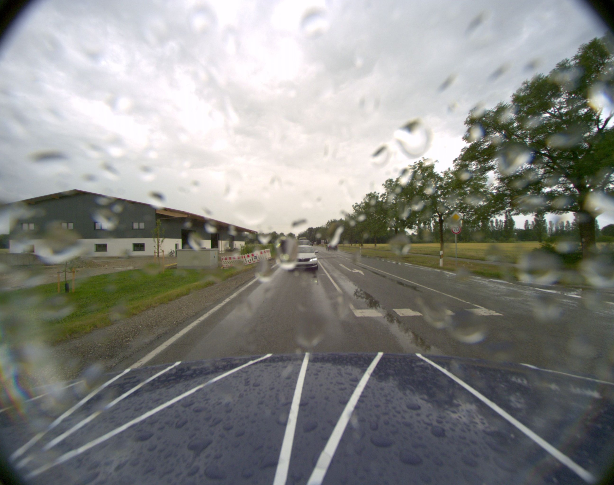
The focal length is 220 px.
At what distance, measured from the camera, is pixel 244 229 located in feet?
250

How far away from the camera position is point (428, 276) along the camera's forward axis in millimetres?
10497

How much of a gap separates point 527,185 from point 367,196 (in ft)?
85.4

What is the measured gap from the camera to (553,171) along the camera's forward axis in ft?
42.8

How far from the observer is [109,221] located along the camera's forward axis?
34131 millimetres

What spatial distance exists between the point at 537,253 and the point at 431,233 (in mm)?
8251

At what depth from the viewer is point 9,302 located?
27.8 ft

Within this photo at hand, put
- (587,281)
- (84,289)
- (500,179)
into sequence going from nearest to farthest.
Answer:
(587,281), (84,289), (500,179)

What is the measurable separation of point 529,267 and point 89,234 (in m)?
53.4

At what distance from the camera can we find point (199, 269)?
20.4 metres

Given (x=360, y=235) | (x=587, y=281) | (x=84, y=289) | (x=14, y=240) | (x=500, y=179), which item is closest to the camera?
(x=587, y=281)

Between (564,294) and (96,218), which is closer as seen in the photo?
(564,294)

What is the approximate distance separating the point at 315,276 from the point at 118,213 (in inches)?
1536

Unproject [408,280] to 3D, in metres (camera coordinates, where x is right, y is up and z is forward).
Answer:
(4.36, -1.55, 9.40)

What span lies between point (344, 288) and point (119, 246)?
41038 mm

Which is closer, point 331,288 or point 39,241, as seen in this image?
point 331,288

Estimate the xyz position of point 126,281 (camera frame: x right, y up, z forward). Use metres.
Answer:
(-10.79, -2.18, 12.83)

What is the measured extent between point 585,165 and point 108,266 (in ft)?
119

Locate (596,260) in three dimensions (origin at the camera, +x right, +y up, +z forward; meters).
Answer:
(16.41, -0.91, 12.28)

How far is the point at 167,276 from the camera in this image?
14.8 meters

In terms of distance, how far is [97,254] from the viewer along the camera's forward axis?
34.2 meters

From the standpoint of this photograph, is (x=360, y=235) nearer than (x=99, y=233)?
No

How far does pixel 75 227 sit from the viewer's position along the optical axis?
34.0 m
